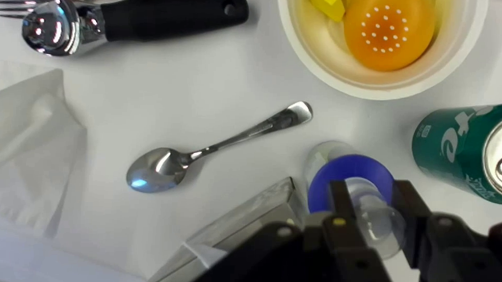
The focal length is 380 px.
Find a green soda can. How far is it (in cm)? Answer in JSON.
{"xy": [491, 148], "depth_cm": 23.2}
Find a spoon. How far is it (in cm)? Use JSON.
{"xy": [157, 172], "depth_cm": 34.0}
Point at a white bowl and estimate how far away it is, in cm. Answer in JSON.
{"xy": [314, 31], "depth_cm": 31.9}
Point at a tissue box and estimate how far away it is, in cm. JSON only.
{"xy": [274, 205], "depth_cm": 22.8}
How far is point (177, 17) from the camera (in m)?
0.310
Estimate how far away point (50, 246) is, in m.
0.348
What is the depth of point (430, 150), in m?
0.301
